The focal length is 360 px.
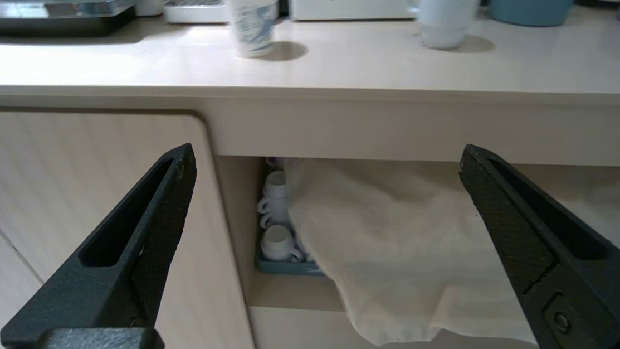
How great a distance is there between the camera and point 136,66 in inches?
18.39

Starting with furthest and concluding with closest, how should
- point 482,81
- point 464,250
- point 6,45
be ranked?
point 464,250 > point 6,45 > point 482,81

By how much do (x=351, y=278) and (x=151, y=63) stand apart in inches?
20.89

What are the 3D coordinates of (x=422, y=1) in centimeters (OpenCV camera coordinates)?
(14.9, -23.0, 47.9)

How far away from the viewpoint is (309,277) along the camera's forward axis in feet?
2.589

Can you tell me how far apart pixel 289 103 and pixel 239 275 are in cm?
36.3

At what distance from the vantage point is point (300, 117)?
441 millimetres

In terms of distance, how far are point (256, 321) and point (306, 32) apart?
0.591 meters

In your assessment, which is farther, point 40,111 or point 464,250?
point 464,250

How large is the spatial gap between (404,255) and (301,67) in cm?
44.8

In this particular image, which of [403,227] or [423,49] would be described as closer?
[423,49]

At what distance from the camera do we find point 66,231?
0.596 meters

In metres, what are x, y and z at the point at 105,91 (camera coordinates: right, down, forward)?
(-0.249, -0.102, 0.427)

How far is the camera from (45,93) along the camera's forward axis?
1.423ft

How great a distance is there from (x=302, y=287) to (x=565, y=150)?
534 millimetres

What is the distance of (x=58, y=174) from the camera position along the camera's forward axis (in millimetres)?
514

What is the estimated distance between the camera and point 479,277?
0.729 meters

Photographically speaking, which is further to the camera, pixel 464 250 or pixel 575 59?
pixel 464 250

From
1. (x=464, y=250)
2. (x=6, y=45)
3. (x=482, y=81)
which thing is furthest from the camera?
(x=464, y=250)

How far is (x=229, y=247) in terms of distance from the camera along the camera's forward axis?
1.947 ft

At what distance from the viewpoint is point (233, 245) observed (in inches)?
23.70

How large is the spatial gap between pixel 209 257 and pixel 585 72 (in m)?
0.597

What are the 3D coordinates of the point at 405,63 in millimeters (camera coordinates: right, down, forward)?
(122, -144, 465)
